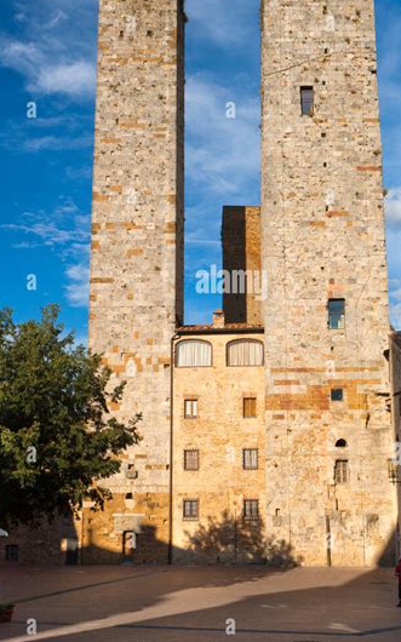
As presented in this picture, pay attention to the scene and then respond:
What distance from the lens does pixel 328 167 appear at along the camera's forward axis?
3970 centimetres

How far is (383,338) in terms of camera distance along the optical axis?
3775cm

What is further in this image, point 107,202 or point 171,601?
point 107,202

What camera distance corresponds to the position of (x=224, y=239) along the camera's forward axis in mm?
52123

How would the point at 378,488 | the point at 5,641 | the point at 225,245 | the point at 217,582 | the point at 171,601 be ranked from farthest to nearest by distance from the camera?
1. the point at 225,245
2. the point at 378,488
3. the point at 217,582
4. the point at 171,601
5. the point at 5,641

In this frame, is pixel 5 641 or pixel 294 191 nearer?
pixel 5 641

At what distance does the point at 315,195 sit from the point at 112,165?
1028 centimetres

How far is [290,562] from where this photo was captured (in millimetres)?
36223

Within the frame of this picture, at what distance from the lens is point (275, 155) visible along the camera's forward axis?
1579 inches

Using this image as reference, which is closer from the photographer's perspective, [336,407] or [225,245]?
[336,407]

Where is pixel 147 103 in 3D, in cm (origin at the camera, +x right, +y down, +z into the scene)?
(-270, -1102, 4200)

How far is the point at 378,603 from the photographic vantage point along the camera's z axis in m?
22.7

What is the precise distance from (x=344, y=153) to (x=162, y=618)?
88.1 feet

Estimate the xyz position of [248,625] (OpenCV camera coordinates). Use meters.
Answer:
(1.02, 6.43, 17.50)

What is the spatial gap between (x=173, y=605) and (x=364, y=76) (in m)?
28.4

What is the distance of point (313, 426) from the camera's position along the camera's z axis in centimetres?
3713

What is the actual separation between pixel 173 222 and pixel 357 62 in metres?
12.2

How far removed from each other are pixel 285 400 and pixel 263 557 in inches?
280

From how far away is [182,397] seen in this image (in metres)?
38.9

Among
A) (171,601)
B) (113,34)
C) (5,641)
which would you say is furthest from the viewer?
(113,34)

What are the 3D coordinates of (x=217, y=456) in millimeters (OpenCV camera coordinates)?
(787, 6233, 38272)

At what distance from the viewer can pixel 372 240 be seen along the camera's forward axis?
38.8m

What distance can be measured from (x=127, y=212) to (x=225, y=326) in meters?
7.48
